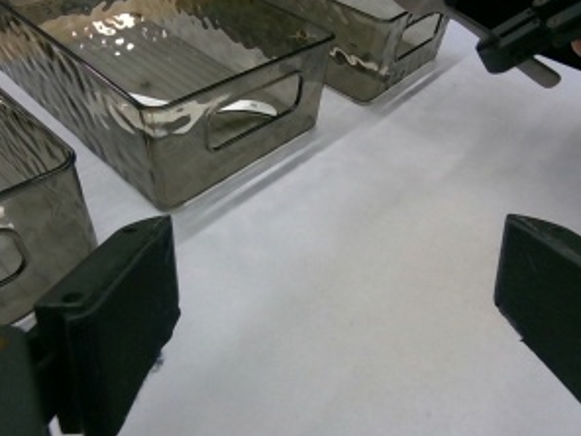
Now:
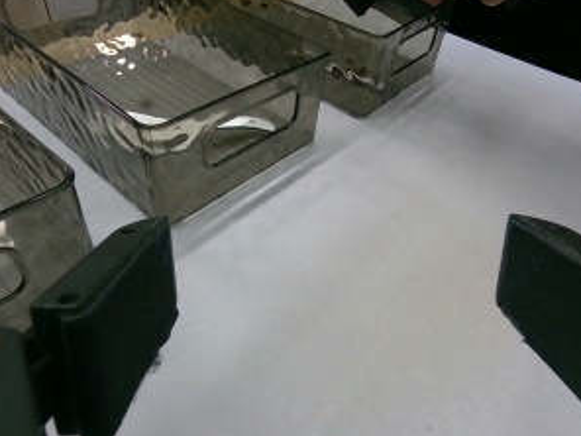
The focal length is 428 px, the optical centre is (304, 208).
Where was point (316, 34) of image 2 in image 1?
[320, 17]
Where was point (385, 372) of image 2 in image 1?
[385, 358]
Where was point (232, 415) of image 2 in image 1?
[233, 399]
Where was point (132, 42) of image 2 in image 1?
[131, 21]
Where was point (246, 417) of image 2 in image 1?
[246, 401]
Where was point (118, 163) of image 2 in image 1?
[118, 145]
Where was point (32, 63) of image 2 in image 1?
[29, 41]
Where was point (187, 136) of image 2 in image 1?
[189, 119]
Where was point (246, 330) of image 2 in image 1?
[247, 316]
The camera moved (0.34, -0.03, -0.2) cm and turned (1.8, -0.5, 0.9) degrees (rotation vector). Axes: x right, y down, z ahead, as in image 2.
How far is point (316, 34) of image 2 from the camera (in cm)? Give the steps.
In image 1: (320, 17)
Lens distortion: small
Corrected for the turn = (320, 17) rotated by (-1.8, 0.5, -0.9) degrees = (321, 33)
Shift in x = 321 - 316 = 5 px, too small to triangulate
Estimated depth ≈ 36.2 cm
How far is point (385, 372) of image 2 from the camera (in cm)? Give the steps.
In image 1: (385, 358)
Lens distortion: small
Corrected for the turn = (385, 358) rotated by (-1.8, 0.5, -0.9) degrees = (392, 372)
Shift in x = 392 - 385 = 7 px, too small to triangulate
Estimated depth ≈ 21.7 cm
